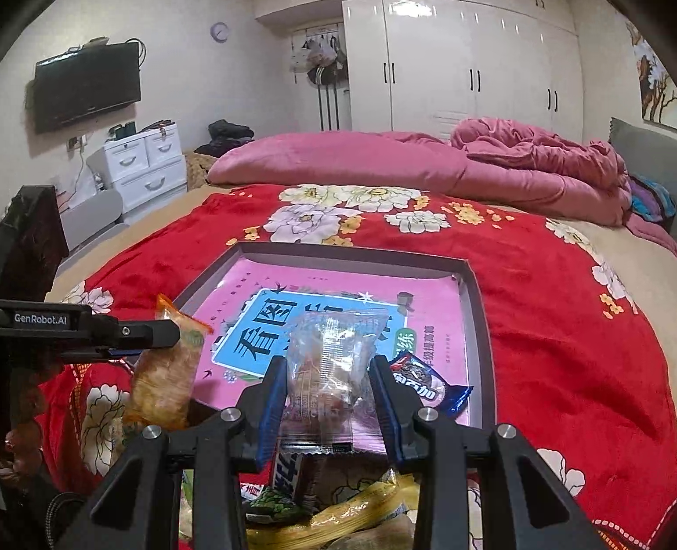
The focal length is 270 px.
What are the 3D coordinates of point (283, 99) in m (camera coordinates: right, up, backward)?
(-0.666, 2.229, -2.834)

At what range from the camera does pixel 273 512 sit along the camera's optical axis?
0.096m

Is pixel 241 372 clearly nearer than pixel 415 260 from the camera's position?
Yes

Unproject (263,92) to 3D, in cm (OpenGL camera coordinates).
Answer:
(-81.8, 208.4, -246.9)

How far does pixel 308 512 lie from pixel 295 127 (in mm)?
3725

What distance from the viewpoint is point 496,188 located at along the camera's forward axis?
1.832ft

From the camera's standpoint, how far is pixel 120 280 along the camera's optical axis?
13.64 inches

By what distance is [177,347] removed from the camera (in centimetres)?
15.4

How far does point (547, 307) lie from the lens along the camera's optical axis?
0.235 meters

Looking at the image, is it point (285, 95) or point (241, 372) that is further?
point (285, 95)

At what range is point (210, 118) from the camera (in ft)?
6.287

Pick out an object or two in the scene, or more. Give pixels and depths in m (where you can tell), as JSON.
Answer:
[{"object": "red floral blanket", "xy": [553, 315], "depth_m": 0.223}, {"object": "bunched pink quilt", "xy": [509, 161], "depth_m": 0.557}, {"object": "wall TV", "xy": [87, 87]}, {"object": "blue wrapped snack", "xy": [425, 381], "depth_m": 0.170}, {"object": "crinkled transparent snack packet", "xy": [333, 337]}]

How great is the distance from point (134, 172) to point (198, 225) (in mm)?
1152

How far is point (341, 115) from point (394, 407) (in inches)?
136.49

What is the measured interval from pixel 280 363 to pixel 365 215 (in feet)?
1.155

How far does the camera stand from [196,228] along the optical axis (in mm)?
475

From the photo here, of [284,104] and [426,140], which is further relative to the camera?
[284,104]

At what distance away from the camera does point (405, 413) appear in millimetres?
78
